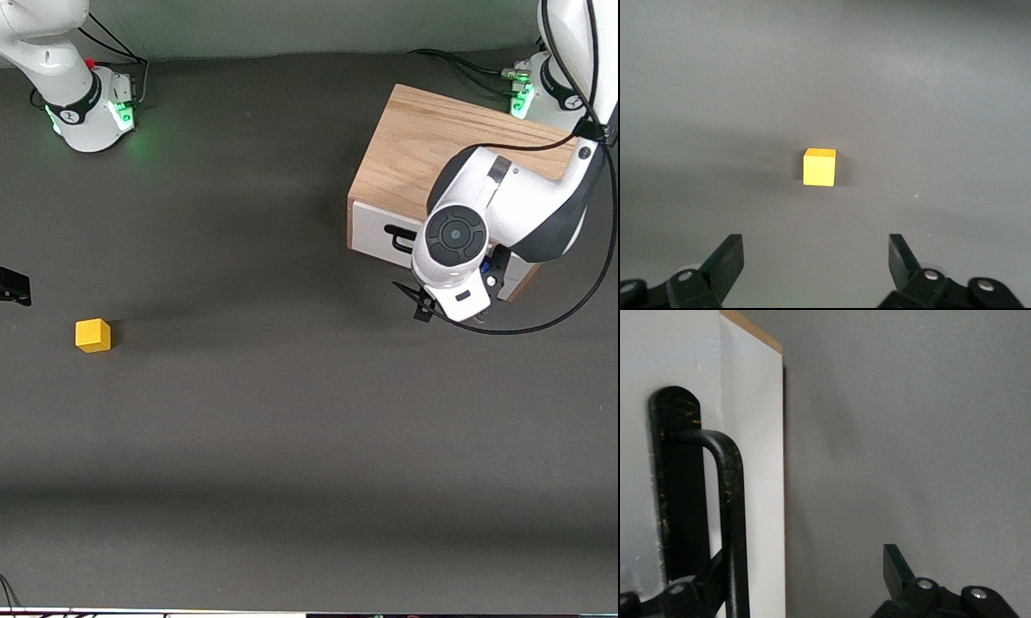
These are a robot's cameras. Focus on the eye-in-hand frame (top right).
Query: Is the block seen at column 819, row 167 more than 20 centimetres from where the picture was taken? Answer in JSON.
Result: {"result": true}
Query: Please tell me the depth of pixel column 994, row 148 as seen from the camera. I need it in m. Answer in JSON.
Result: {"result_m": 0.427}
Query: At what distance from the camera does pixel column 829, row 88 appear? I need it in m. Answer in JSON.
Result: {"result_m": 0.413}
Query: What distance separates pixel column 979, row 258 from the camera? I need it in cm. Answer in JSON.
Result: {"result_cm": 48.8}
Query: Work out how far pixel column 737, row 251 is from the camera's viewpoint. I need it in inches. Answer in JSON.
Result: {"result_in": 5.7}
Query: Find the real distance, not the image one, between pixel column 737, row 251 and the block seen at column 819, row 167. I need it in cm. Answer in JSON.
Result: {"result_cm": 26.1}
